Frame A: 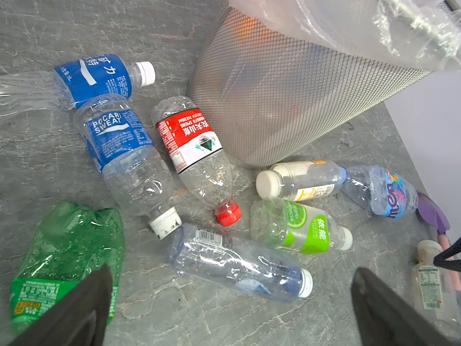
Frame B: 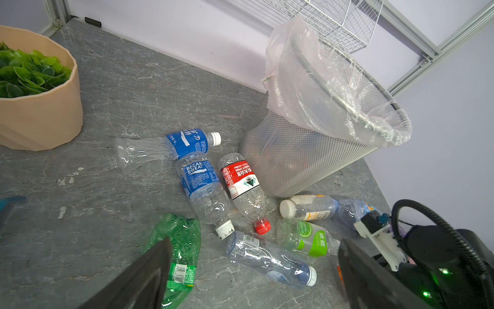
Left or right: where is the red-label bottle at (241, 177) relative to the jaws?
I'd say left.
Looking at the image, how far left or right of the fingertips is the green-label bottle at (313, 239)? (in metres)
Close to 0.136m right.
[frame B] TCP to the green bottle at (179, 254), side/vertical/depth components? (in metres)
Estimate: 0.110m left, 0.170m down and 0.117m forward.
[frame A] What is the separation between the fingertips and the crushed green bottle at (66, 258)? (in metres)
It's 0.205m.
